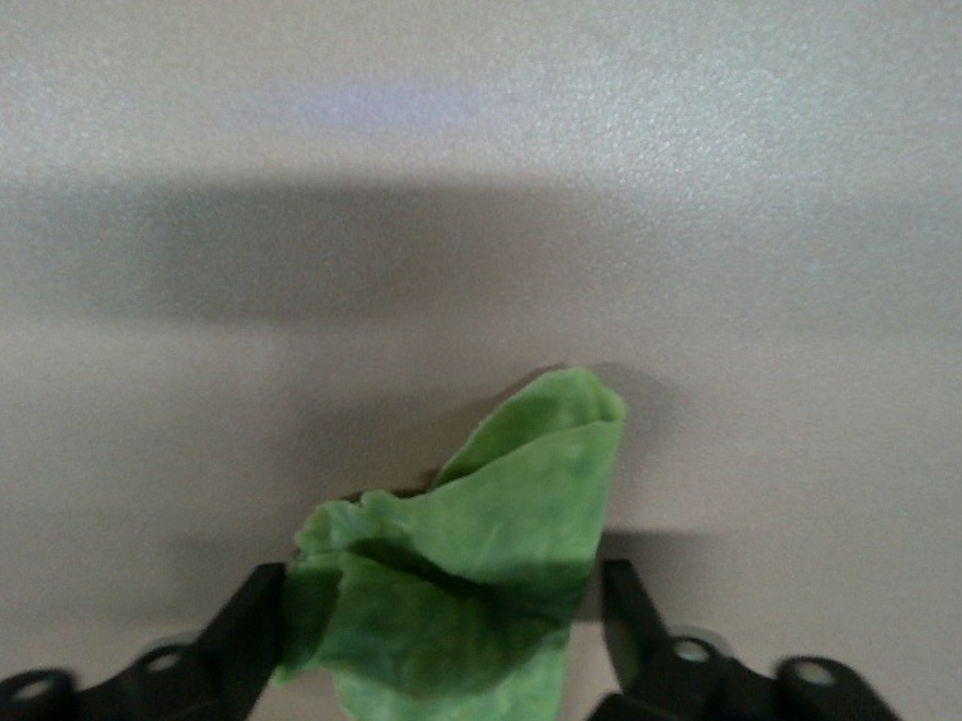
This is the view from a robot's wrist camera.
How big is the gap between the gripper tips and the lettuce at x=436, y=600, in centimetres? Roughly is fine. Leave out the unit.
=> 4
